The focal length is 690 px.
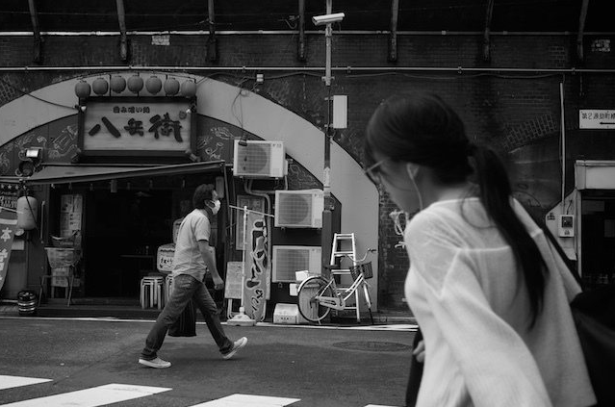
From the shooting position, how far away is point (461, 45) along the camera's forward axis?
629 inches

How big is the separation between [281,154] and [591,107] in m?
6.99

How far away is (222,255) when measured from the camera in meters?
15.8

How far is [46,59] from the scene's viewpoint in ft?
52.3

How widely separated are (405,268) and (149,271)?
20.0 ft

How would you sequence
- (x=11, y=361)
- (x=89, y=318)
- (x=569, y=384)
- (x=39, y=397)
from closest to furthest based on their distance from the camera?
(x=569, y=384) → (x=39, y=397) → (x=11, y=361) → (x=89, y=318)

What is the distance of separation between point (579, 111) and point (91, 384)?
1272cm

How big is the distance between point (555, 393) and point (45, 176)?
14527mm

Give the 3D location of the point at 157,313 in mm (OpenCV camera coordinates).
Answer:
(-3196, 2335, 14465)

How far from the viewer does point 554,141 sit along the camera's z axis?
15813 mm

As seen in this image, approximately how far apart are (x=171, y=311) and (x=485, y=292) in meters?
6.68

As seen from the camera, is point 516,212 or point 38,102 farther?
point 38,102

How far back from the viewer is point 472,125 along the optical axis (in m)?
15.7

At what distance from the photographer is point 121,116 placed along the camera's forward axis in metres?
15.7

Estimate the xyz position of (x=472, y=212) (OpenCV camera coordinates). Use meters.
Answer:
(0.39, 0.02, 1.66)

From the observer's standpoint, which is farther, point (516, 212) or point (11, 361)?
point (11, 361)

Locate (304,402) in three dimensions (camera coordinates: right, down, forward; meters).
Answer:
(-0.03, 1.85, 6.42)

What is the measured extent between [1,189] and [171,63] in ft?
15.9

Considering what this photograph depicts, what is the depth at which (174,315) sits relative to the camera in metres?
7.88

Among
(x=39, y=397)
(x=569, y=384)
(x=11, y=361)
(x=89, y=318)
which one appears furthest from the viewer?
(x=89, y=318)

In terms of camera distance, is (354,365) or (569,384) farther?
(354,365)

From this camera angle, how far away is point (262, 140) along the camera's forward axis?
1545 centimetres

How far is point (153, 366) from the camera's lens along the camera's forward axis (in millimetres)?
7971
